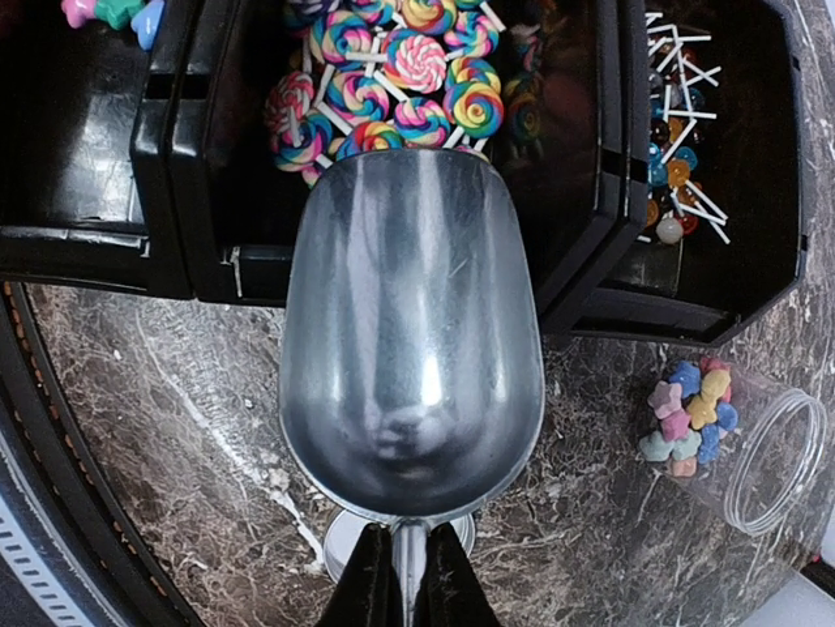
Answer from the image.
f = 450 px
### Teleop here, how wide is the empty metal scoop so I can set the jaws? Give it in centimeters. Reply in plain English.
Around 6 centimeters across.

### Give the depth of the empty metal scoop relative to the camera. Give it in centimeters. Reply in plain English.
9 centimeters, roughly.

